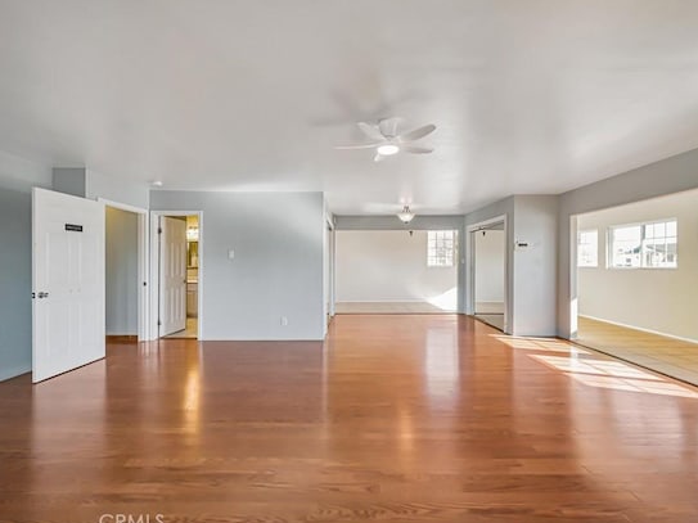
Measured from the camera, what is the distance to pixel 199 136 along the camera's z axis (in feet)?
11.7

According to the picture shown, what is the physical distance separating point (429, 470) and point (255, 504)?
1.05 m

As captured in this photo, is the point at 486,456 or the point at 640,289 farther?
the point at 640,289

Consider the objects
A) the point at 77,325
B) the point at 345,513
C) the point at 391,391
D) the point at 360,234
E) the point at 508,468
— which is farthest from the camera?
the point at 360,234

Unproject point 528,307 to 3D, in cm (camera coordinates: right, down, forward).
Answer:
(313, 81, 676)

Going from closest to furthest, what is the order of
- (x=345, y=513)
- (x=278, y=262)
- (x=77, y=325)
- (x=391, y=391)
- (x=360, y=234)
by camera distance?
(x=345, y=513), (x=391, y=391), (x=77, y=325), (x=278, y=262), (x=360, y=234)

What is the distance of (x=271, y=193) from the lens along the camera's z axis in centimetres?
627

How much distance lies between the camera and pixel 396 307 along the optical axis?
35.7ft

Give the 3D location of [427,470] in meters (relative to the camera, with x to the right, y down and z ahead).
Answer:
(0.48, 1.30, 2.40)

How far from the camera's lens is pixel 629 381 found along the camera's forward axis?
165 inches

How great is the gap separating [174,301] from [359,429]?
201 inches

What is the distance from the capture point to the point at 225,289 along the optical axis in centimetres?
627

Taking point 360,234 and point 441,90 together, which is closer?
point 441,90

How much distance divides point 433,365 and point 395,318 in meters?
4.28

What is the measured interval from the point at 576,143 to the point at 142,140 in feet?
13.7

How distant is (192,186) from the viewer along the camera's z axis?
5.96m

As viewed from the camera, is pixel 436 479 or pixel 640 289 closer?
pixel 436 479

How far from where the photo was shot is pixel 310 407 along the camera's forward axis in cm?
342

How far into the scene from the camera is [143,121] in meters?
3.18

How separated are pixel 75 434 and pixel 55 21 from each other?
272 centimetres

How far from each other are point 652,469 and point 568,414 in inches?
33.6

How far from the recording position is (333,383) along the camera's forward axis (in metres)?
4.11

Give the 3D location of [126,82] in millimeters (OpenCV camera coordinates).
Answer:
(-1433, -1151, 2490)
